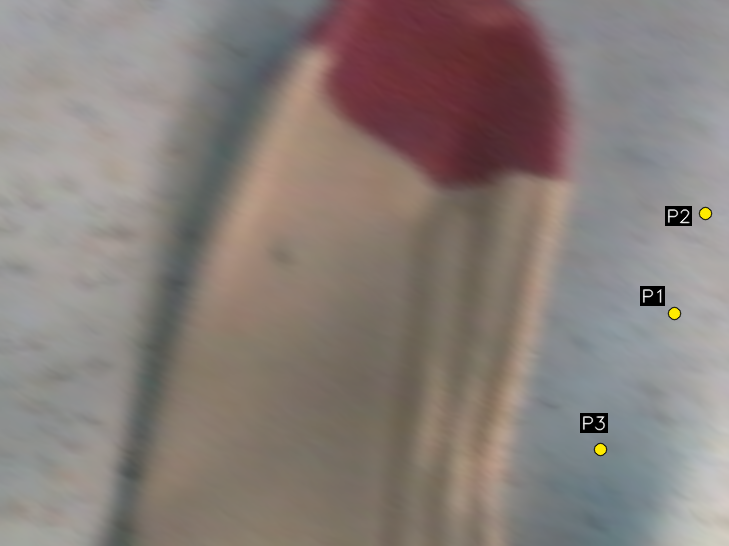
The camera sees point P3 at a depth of 23.0 centimeters.
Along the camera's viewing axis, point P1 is 26.3 centimeters out.
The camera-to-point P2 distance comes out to 28.7 centimeters.
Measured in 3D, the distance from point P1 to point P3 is 5.4 centimeters.
